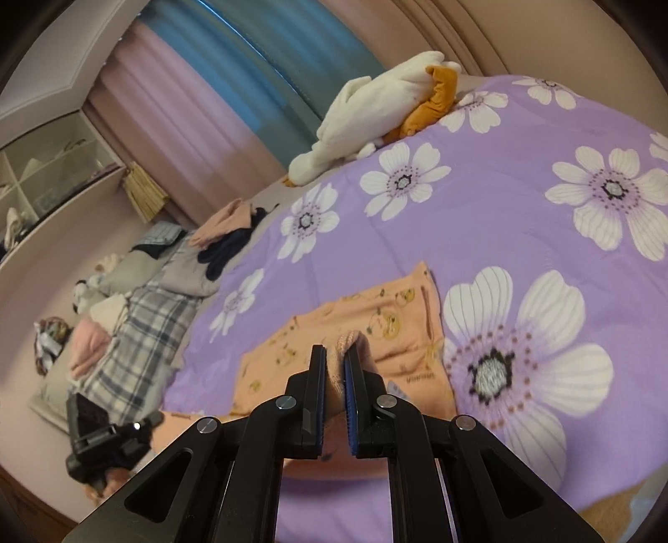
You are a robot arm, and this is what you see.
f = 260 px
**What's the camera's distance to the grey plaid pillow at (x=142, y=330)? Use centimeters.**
80.7 centimeters

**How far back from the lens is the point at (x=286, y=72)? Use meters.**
1.014 meters

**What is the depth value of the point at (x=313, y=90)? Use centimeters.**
108.9 centimeters

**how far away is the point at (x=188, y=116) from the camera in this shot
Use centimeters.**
119.1 centimeters

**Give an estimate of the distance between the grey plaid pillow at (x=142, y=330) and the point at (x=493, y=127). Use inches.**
51.9 inches

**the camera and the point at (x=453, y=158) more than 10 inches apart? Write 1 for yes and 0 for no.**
1

